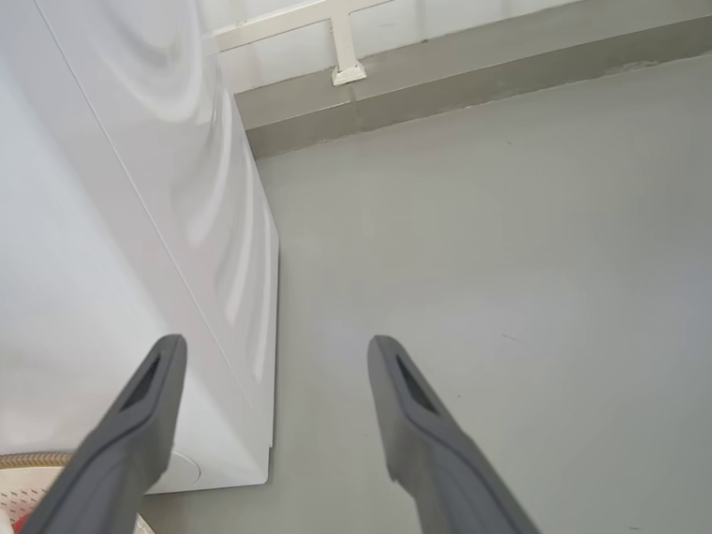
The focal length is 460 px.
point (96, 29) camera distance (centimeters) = 27.6
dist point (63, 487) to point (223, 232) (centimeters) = 43.7
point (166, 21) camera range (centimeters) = 42.0
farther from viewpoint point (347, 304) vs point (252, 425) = point (347, 304)
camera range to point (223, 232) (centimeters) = 47.9
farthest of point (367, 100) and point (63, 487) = point (367, 100)
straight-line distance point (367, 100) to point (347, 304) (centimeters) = 55.9
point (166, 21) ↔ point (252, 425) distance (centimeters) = 39.7
